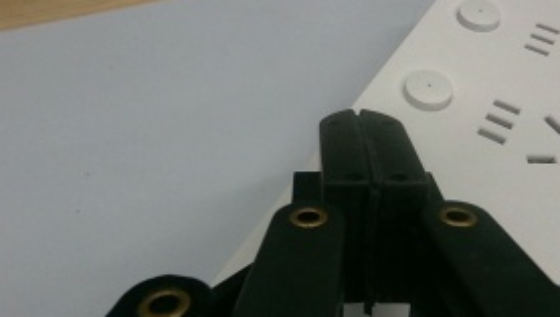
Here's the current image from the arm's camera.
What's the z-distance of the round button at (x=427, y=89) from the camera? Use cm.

Its depth is about 12.5 centimeters.

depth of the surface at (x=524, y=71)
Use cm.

Its depth is about 12.9 centimeters.

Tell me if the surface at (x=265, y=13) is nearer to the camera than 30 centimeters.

yes

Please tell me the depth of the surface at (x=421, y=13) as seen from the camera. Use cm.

Roughly 19.9 centimeters.

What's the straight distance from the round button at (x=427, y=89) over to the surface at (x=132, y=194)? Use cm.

Around 10.3 centimeters, point to point.

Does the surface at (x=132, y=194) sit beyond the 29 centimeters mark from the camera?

no

